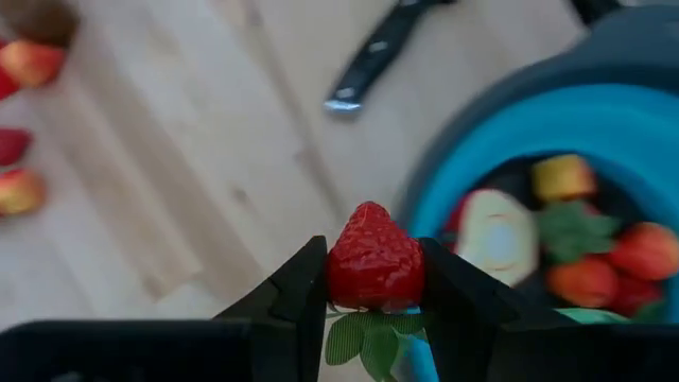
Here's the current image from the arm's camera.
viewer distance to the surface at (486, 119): 15 centimetres
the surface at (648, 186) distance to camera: 19 centimetres
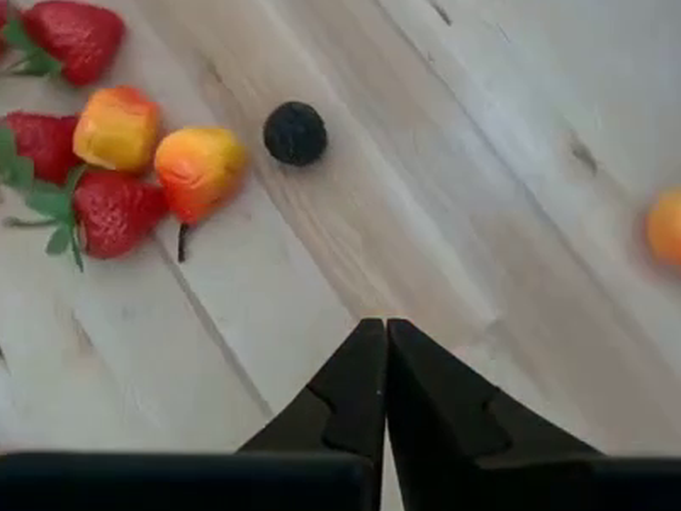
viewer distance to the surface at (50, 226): 21 centimetres
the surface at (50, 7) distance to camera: 19 centimetres
